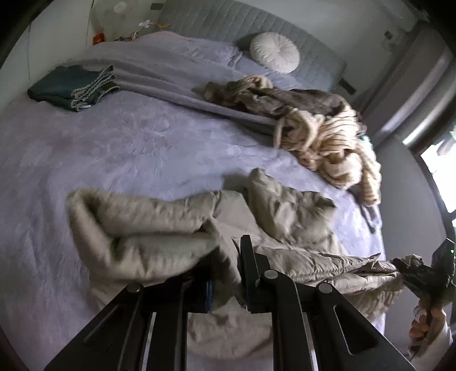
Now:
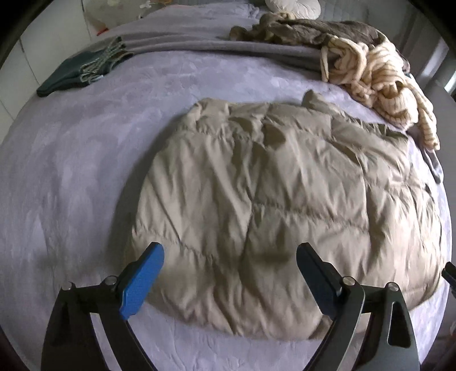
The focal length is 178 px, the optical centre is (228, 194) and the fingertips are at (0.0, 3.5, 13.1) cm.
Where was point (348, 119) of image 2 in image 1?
[281, 193]
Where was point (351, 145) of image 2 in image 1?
[274, 226]
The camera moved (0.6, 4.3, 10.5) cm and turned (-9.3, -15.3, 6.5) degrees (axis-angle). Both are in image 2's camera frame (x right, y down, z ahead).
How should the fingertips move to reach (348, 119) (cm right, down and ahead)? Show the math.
In image 1: (281, 193)
Lens distortion: too large to triangulate
Estimated depth ~ 22.1 cm
Right of the camera ~ 19.5 cm
Down from the camera ~ -12.2 cm
Offset = (right, down, depth) - fingertips = (19.5, -12.2, 22.1) - (0.0, 3.5, 13.1) = (19.5, -15.7, 9.0) cm
Is that point where the fingertips would close? no
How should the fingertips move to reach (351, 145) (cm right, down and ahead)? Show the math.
In image 1: (274, 226)
Lens distortion: too large to triangulate
Estimated depth ~ 18.7 cm
Right of the camera ~ 16.3 cm
Down from the camera ~ -6.5 cm
Offset = (right, down, depth) - fingertips = (16.3, -6.5, 18.7) - (0.0, 3.5, 13.1) = (16.3, -10.0, 5.6) cm
Is that point where the fingertips would close? no
